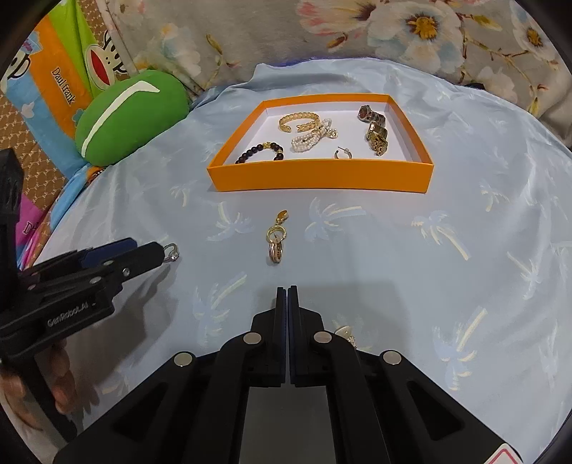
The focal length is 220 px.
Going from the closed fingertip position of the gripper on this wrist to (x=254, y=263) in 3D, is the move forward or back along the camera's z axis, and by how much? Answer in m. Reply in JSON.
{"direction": "forward", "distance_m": 0.026}

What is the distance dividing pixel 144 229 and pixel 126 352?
13.6cm

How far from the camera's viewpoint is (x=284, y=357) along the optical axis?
0.234ft

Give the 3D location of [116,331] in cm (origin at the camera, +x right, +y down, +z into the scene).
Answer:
(-14.6, 7.8, 13.4)

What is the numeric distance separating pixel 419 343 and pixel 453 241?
83mm

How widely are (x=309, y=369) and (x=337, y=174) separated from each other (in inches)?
5.97

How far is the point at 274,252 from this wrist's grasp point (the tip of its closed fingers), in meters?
0.041

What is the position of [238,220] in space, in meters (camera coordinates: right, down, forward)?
(-0.042, -0.017, 0.186)

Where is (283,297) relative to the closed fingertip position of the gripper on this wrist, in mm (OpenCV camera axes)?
(-3, -8, -23)

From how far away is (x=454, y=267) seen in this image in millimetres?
121

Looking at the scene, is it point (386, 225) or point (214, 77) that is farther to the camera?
point (214, 77)

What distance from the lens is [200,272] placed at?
159 millimetres

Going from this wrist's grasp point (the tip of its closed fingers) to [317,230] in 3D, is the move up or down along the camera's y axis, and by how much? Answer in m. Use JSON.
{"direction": "up", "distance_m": 0.044}

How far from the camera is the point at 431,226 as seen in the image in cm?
14.6

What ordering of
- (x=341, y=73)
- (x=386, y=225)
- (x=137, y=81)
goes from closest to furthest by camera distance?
(x=386, y=225)
(x=341, y=73)
(x=137, y=81)

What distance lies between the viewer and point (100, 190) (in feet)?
1.073

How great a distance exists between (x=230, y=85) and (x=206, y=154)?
33.9 centimetres

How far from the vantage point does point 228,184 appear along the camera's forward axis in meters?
0.207

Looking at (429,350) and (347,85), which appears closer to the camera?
(429,350)

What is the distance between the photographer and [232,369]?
2.29 inches

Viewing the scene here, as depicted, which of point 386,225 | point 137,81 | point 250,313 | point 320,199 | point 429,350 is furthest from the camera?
point 137,81

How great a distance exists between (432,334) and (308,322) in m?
0.079

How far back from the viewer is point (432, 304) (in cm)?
11.1

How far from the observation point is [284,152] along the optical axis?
9.62 inches

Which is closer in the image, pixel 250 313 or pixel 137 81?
pixel 250 313

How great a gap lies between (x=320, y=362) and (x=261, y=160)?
0.225 metres

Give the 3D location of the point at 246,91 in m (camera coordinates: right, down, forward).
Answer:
(-0.092, -0.331, 0.404)
